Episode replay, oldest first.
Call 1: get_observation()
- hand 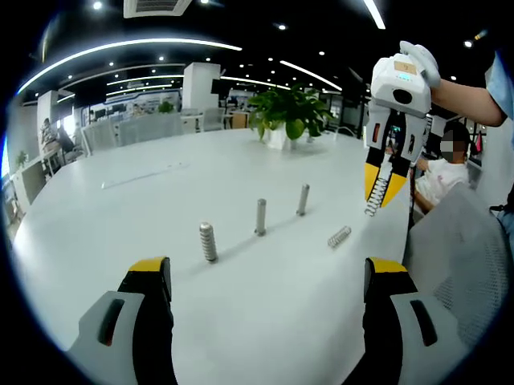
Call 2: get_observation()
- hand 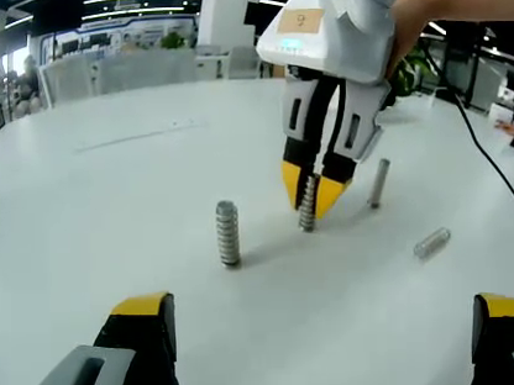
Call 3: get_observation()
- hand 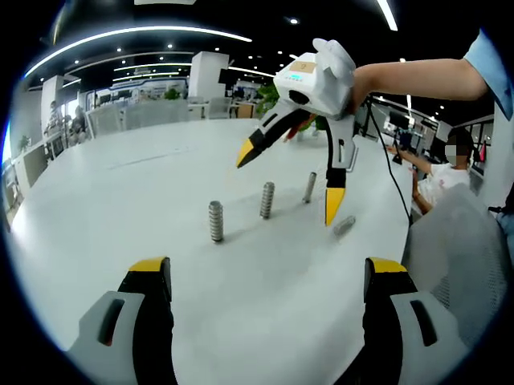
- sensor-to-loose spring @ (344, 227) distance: 24.0 cm.
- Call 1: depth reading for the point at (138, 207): 27.1 cm.
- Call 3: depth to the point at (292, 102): 18.3 cm.
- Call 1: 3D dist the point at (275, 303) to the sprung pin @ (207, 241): 10.1 cm.
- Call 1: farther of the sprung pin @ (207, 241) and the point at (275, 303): The sprung pin @ (207, 241).
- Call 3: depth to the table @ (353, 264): 18.5 cm.
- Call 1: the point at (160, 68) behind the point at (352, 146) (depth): 261.2 cm.
